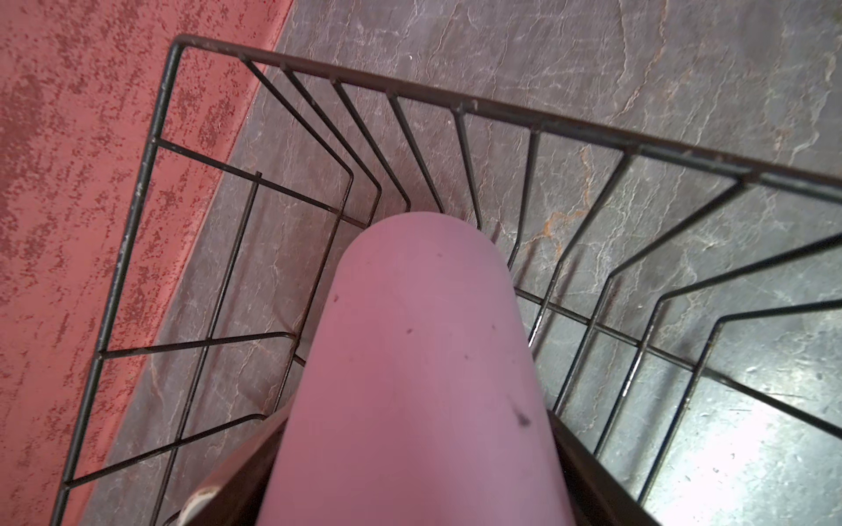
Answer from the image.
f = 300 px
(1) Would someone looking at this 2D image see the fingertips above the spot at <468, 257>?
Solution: no
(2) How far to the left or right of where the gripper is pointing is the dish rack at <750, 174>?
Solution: right: 7.7 cm
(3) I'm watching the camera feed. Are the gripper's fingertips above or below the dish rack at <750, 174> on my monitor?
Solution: below
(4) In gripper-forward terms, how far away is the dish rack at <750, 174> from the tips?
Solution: 0.7 cm
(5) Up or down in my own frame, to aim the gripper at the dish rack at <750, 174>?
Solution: up
